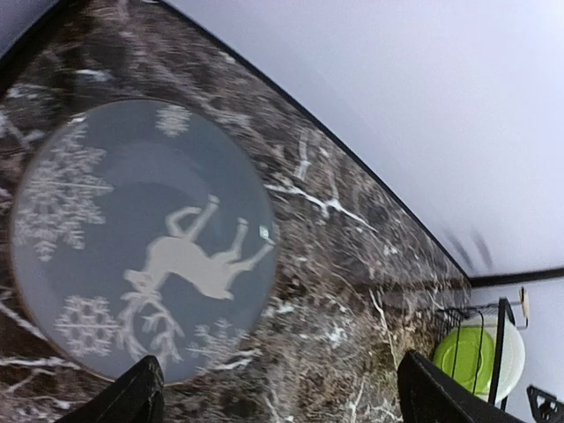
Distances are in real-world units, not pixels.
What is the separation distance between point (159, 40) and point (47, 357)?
0.930 ft

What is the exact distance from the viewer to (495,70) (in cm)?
25.0

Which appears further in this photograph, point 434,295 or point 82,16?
point 434,295

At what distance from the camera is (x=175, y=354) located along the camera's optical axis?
0.648ft

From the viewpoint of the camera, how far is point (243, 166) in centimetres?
26.2

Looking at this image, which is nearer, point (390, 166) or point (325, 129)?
point (325, 129)

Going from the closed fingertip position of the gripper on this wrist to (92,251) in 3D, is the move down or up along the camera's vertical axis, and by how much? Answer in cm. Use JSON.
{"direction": "up", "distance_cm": 2.8}

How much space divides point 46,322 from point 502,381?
663 millimetres

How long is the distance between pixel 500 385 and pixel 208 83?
0.670 m

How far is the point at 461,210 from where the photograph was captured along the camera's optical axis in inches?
20.49

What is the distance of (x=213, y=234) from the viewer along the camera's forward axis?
0.242m

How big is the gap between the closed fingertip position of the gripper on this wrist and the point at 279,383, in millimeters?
212

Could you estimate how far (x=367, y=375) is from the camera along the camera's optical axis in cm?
36.6

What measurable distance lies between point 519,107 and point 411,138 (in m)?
0.164

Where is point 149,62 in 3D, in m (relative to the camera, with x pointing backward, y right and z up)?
(-0.235, -0.114, 0.136)

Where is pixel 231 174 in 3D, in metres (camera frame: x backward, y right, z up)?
(-0.255, -0.037, 0.033)

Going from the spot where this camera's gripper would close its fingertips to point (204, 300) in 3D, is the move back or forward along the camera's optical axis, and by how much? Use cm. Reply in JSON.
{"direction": "forward", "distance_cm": 13.4}

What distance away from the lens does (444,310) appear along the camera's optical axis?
1.964ft

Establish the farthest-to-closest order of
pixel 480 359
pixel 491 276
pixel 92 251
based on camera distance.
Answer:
pixel 491 276
pixel 480 359
pixel 92 251

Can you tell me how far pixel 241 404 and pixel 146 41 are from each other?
0.348m

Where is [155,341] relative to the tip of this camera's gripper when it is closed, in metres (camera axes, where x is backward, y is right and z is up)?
(-0.100, -0.088, -0.038)

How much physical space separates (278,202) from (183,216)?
111 millimetres

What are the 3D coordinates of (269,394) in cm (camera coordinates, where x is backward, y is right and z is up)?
(-25.9, -0.5, -17.7)

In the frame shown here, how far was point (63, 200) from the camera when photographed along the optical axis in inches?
6.59

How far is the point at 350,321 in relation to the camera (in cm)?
35.7

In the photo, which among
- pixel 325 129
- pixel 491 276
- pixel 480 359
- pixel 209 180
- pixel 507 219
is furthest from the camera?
pixel 491 276

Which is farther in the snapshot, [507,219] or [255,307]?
[507,219]
